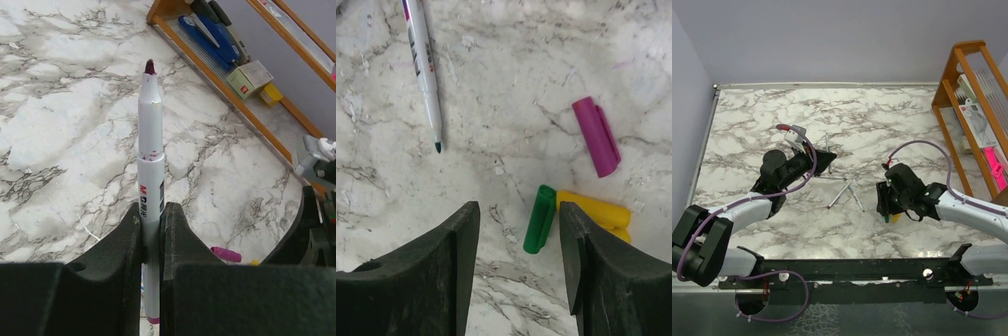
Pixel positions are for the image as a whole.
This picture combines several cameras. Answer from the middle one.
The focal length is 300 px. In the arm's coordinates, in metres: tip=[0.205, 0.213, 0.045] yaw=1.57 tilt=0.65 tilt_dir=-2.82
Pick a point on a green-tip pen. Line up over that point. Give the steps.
Green-tip pen: pixel (423, 70)
Where the gripper would land: (534, 186)
Gap right in the picture ≈ -0.059 m
Gap up in the picture ≈ 0.066 m
Picture right, in the arm's axes = (cos(yaw), sin(yaw)) = (cos(1.57), sin(1.57)) = (0.001, 1.000)
Picture up, in the arm's axes = (-sin(yaw), cos(yaw)) = (-1.000, 0.001)
Move = gap right · picture right + gap up · picture up = -0.059 · (0.001, 1.000) + 0.066 · (-1.000, 0.001) = (-0.066, -0.059) m
Target = tip + move = (0.205, 0.213) + (-0.066, -0.059) = (0.139, 0.154) m
Length of the move = √((-0.066)² + (-0.059)²) = 0.089 m
Lined up before the move (within 0.02 m)? 0.089 ≥ 0.02, so no
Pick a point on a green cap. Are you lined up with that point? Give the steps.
Green cap: pixel (539, 218)
Where the gripper would land: (534, 186)
Gap right in the picture ≈ 0.005 m
Gap up in the picture ≈ -0.016 m
Picture right, in the arm's axes = (cos(yaw), sin(yaw)) = (cos(1.57), sin(1.57)) = (0.001, 1.000)
Picture up, in the arm's axes = (-sin(yaw), cos(yaw)) = (-1.000, 0.001)
Move = gap right · picture right + gap up · picture up = 0.005 · (0.001, 1.000) + (-0.016) · (-1.000, 0.001) = (0.016, 0.005) m
Target = tip + move = (0.205, 0.213) + (0.016, 0.005) = (0.221, 0.218) m
Length of the move = √(0.016² + 0.005²) = 0.017 m
Lined up (within 0.02 m)? 0.017 < 0.02, so yes
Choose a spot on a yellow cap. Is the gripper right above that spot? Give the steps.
Yellow cap: pixel (594, 208)
Where the gripper would land: (534, 186)
Gap right in the picture ≈ 0.035 m
Gap up in the picture ≈ -0.008 m
Picture right, in the arm's axes = (cos(yaw), sin(yaw)) = (cos(1.57), sin(1.57)) = (0.001, 1.000)
Picture up, in the arm's axes = (-sin(yaw), cos(yaw)) = (-1.000, 0.001)
Move = gap right · picture right + gap up · picture up = 0.035 · (0.001, 1.000) + (-0.008) · (-1.000, 0.001) = (0.008, 0.035) m
Target = tip + move = (0.205, 0.213) + (0.008, 0.035) = (0.213, 0.248) m
Length of the move = √(0.008² + 0.035²) = 0.036 m
Lined up (within 0.02 m)? 0.036 ≥ 0.02, so no
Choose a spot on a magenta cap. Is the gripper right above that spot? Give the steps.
Magenta cap: pixel (596, 135)
Where the gripper would land: (534, 186)
Gap right in the picture ≈ 0.034 m
Gap up in the picture ≈ 0.033 m
Picture right, in the arm's axes = (cos(yaw), sin(yaw)) = (cos(1.57), sin(1.57)) = (0.001, 1.000)
Picture up, in the arm's axes = (-sin(yaw), cos(yaw)) = (-1.000, 0.001)
Move = gap right · picture right + gap up · picture up = 0.034 · (0.001, 1.000) + 0.033 · (-1.000, 0.001) = (-0.033, 0.034) m
Target = tip + move = (0.205, 0.213) + (-0.033, 0.034) = (0.172, 0.247) m
Length of the move = √((-0.033)² + 0.034²) = 0.047 m
Lined up (within 0.02 m)? 0.047 ≥ 0.02, so no
